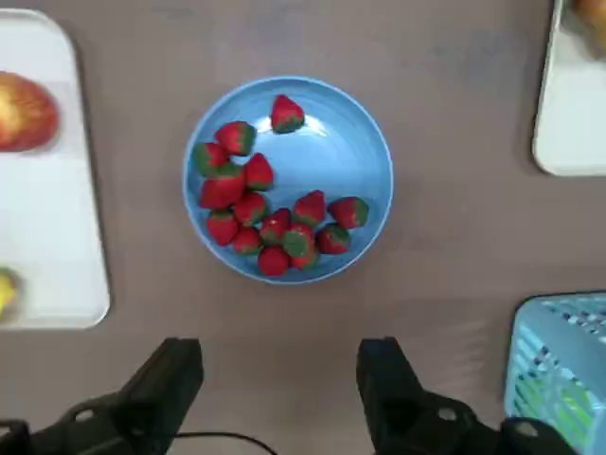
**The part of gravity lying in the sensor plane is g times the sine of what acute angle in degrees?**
16 deg

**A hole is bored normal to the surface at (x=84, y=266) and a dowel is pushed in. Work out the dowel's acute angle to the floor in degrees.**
90 deg

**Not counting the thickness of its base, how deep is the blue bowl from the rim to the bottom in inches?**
0.9 in

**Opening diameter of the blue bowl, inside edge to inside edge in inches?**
7.5 in

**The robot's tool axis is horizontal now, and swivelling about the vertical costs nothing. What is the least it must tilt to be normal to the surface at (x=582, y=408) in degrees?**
14 deg

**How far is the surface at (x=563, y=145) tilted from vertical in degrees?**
89 deg

